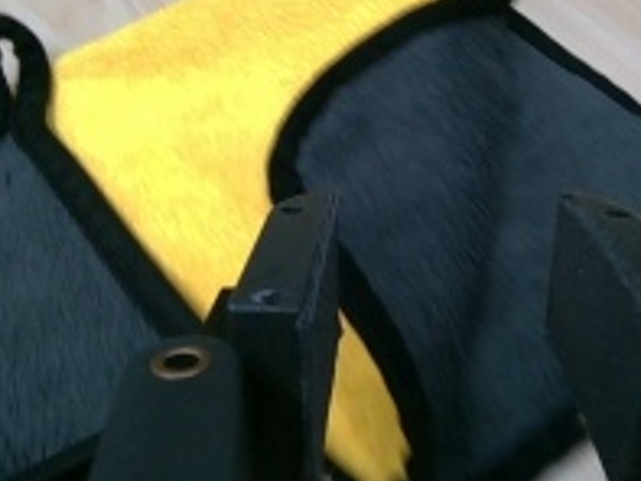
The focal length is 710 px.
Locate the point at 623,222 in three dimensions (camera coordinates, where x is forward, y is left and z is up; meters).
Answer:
(0.084, -0.037, 0.002)

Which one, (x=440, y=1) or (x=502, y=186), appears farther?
(x=440, y=1)

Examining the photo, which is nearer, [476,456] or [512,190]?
[476,456]

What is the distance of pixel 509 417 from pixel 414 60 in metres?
0.110

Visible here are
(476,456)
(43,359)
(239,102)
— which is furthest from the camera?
(239,102)

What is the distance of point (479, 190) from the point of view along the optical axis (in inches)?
7.69

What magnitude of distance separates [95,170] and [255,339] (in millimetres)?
155

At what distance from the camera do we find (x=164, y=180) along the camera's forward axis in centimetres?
21.0

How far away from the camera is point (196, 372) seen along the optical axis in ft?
0.234

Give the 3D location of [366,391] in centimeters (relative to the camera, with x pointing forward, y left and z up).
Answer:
(16.7, -1.1, -3.5)

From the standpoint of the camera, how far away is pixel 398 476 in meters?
0.157

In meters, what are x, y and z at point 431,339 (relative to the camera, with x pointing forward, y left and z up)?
(0.174, -0.028, -0.024)

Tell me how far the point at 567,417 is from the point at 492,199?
6.2cm

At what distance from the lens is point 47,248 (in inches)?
7.77

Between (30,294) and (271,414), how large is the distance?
0.441 feet

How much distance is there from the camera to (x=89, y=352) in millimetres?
180

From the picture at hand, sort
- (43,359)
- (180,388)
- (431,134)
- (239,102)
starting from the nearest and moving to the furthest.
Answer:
(180,388)
(43,359)
(431,134)
(239,102)

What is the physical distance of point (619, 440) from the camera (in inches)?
3.01

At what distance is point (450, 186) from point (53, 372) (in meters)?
0.112

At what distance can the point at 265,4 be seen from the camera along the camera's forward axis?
238mm

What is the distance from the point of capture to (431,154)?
0.656 ft

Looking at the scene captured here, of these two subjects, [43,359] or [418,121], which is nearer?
[43,359]

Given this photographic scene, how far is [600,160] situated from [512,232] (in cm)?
3.8
